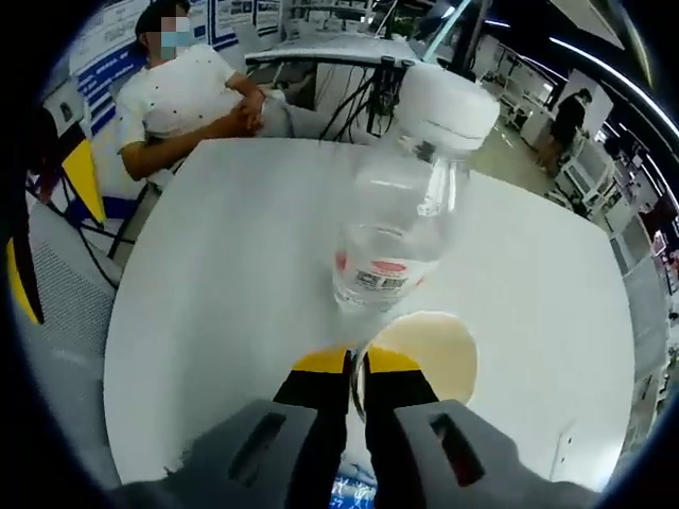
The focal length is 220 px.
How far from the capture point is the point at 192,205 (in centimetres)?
22.2

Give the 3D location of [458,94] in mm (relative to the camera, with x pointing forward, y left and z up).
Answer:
(45, -29, 41)

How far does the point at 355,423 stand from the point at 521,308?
0.23 metres

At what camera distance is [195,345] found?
0.15m

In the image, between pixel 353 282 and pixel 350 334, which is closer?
pixel 353 282

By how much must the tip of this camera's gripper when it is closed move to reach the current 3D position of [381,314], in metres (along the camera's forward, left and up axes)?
(0.060, -0.016, -0.002)

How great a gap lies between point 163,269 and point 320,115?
741 mm

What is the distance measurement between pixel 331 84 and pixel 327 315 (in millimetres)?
1551

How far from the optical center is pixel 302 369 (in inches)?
3.17

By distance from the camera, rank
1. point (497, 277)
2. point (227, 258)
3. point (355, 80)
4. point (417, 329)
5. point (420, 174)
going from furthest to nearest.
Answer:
1. point (355, 80)
2. point (497, 277)
3. point (227, 258)
4. point (417, 329)
5. point (420, 174)

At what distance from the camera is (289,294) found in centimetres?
18.7

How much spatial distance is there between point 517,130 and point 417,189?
15.006ft

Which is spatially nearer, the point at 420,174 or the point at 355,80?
the point at 420,174

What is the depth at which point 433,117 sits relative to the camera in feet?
0.17

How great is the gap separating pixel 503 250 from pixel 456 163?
0.25 m

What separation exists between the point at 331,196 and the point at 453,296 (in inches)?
6.77

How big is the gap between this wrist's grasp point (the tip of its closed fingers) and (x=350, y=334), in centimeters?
5.3

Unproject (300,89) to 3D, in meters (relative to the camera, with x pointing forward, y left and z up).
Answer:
(1.509, 0.411, 1.330)

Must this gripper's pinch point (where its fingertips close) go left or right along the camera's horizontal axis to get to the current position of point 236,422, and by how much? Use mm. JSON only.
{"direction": "left", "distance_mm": 45}

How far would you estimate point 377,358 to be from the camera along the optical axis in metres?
0.09

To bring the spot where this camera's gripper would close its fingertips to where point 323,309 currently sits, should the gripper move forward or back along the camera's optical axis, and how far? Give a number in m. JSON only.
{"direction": "forward", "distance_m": 0.057}

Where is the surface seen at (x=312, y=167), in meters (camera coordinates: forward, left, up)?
(0.276, 0.049, 0.105)

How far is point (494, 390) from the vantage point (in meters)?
0.16

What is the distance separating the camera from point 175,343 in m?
0.14

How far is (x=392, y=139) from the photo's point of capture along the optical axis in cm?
6.9

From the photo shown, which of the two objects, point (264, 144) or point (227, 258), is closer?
point (227, 258)

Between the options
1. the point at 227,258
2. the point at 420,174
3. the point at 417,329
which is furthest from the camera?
the point at 227,258
